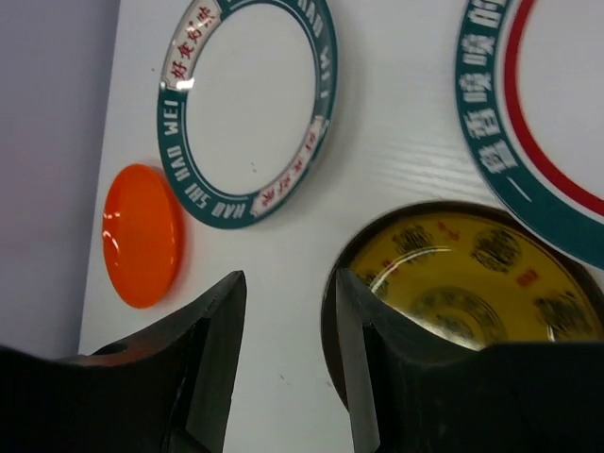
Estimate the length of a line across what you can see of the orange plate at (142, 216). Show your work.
Real span ≈ 14.8 cm
Opposite edges: (142, 165), (142, 308)
Apparent span = 308 − 165 = 143 px
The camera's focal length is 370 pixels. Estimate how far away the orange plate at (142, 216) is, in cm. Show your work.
Distance = focal length × real span / apparent span = 370 × 14.8 / 143 = 38.3 cm
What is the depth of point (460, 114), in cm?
19.4
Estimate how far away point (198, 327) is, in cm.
8.8
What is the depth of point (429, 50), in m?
0.217
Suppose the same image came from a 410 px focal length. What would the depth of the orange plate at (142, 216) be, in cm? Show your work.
Distance = focal length × real span / apparent span = 410 × 14.8 / 143 = 42.4 cm
